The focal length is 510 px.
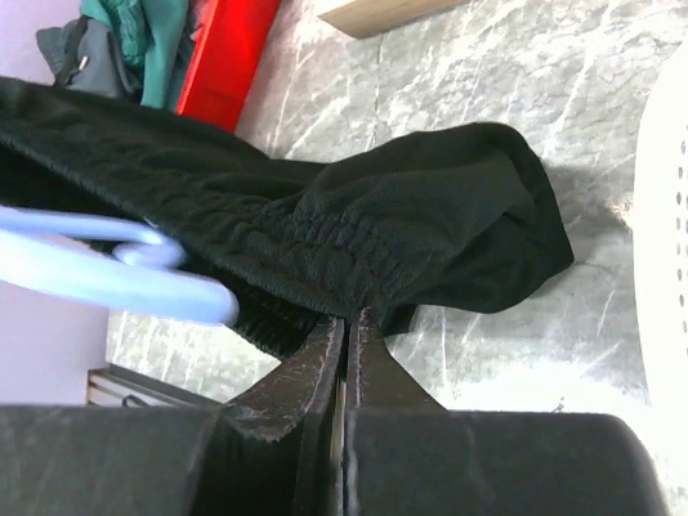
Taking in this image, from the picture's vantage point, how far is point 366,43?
17.86 inches

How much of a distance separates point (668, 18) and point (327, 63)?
11.41 inches

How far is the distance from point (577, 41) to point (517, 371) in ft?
0.730

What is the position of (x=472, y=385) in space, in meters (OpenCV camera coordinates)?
(0.092, 0.091, 0.358)

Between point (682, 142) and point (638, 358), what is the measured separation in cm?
13.4

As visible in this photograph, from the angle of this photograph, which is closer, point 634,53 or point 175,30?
point 634,53

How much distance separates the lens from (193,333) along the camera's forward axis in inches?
24.07

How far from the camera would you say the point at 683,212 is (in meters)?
0.218

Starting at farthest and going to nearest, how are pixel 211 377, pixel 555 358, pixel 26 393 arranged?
1. pixel 26 393
2. pixel 211 377
3. pixel 555 358

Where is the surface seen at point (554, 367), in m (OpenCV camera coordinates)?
(0.136, 0.071, 0.319)

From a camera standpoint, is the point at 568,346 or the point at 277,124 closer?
the point at 568,346

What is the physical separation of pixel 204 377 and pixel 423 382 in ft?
0.999

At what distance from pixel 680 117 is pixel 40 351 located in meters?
0.814

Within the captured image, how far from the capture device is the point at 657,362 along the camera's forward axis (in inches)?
8.09

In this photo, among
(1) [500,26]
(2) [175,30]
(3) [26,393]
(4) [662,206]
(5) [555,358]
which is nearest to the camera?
(4) [662,206]

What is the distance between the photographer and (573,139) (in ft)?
1.053

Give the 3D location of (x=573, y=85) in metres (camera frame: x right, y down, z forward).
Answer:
(0.151, -0.113, 0.323)

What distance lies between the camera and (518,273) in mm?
288

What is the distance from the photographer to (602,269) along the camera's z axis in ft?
0.997

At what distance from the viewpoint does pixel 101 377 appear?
2.525 ft

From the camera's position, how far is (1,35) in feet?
2.308

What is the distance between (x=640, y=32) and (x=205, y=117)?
0.407m
